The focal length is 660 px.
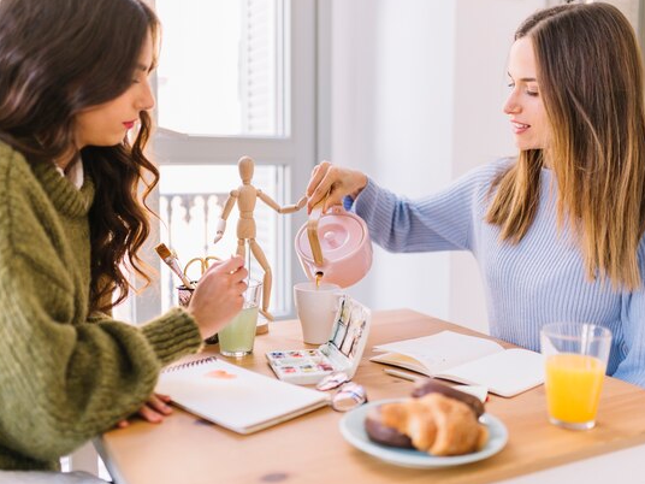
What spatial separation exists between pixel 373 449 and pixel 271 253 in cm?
189

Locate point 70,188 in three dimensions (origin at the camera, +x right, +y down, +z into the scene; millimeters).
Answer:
(-358, -76, 951)

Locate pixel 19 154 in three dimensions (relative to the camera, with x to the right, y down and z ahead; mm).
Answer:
(-379, -109, 838)

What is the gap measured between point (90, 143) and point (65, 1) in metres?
0.22

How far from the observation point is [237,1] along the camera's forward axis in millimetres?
2449

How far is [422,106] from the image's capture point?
2.16 metres

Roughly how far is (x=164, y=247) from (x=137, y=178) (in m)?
0.21

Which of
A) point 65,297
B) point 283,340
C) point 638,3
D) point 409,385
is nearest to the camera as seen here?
point 65,297

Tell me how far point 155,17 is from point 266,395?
605 millimetres

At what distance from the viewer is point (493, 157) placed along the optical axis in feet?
7.01

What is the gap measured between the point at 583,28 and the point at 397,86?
3.50ft

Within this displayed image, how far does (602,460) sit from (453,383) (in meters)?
0.25

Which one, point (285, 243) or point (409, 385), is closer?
point (409, 385)

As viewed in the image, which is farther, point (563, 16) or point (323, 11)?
point (323, 11)

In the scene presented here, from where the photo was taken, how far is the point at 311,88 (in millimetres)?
2453

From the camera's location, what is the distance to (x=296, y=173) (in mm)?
2466

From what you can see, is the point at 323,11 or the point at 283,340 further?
the point at 323,11

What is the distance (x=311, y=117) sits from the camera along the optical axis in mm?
2467

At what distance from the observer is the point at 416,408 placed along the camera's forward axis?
709 mm

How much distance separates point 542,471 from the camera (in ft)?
2.45

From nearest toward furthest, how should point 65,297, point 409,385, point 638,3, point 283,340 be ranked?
1. point 65,297
2. point 409,385
3. point 283,340
4. point 638,3

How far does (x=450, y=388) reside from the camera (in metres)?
0.75

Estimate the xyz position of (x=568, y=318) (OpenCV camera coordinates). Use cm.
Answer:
(47, 15, 127)
